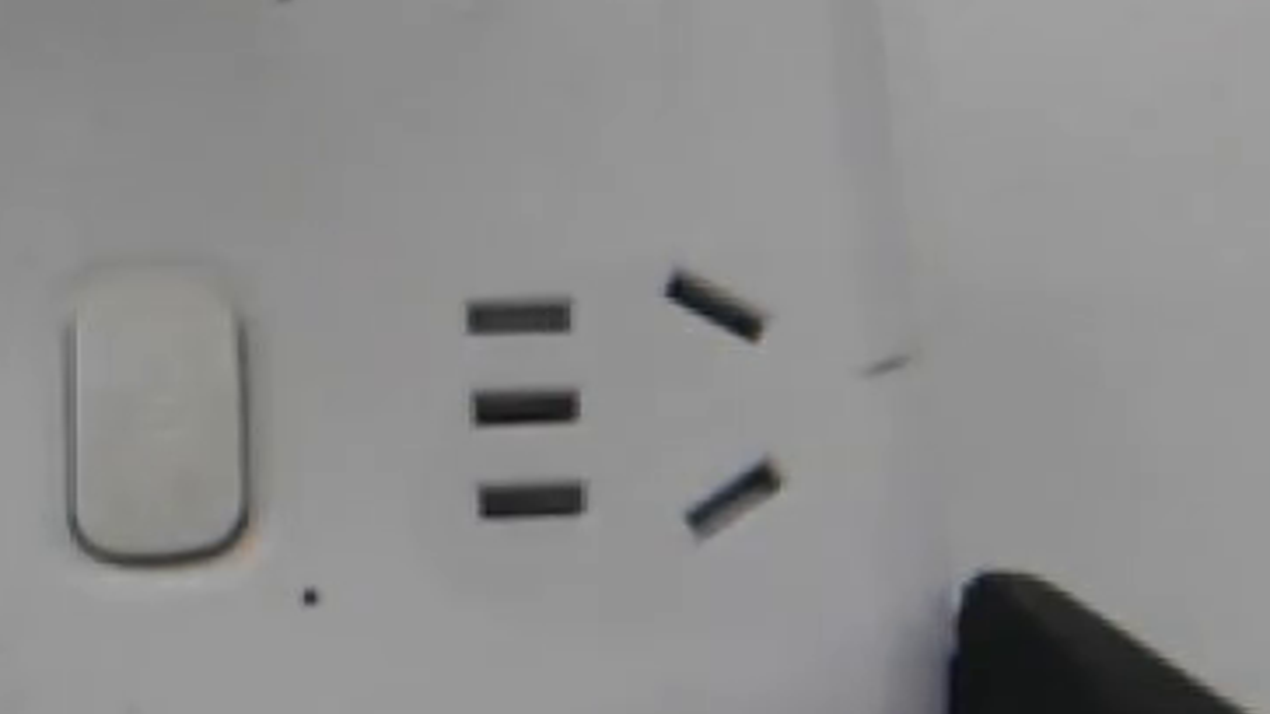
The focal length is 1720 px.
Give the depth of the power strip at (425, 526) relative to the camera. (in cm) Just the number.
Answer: 11.2
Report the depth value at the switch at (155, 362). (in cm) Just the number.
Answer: 11.2
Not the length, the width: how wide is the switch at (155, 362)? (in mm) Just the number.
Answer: 11
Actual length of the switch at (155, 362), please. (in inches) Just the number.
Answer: 0.8
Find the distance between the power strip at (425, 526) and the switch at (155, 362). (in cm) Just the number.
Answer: 2.1
